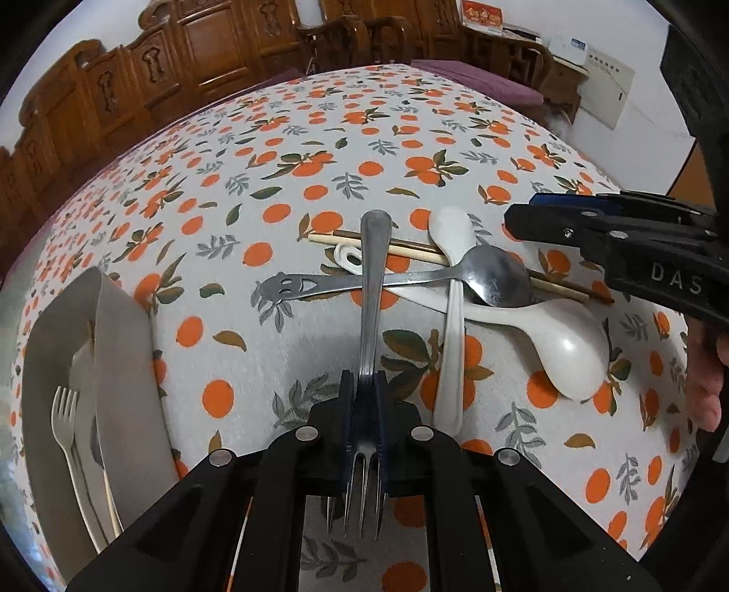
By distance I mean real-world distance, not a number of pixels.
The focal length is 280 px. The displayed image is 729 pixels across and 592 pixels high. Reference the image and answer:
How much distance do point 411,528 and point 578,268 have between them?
0.199 meters

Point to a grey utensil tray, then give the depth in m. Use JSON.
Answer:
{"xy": [122, 328], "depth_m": 0.117}

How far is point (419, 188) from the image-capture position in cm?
20.2

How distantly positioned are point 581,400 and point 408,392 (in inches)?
3.84

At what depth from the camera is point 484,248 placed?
0.153 metres

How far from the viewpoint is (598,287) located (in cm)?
15.3

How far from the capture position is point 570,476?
0.323ft

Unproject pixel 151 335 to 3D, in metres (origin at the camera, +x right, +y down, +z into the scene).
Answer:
(-0.143, 0.017, 0.149)

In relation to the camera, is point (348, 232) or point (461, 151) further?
point (461, 151)

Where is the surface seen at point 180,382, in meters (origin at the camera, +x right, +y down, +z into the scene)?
(-0.107, 0.042, 0.134)

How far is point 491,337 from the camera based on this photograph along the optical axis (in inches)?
5.53

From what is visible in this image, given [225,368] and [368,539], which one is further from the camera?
[225,368]

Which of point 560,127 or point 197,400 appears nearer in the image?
point 197,400

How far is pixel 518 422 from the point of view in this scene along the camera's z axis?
118 millimetres

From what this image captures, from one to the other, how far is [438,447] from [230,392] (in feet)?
0.362

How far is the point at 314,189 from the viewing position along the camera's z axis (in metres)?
0.205

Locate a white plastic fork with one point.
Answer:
(68, 423)

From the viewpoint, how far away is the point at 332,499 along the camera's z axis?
0.106 m

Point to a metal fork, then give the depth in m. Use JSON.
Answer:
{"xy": [372, 296], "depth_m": 0.147}

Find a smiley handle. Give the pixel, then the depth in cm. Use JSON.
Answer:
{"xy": [494, 273], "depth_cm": 14.5}

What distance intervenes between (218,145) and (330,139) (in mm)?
153
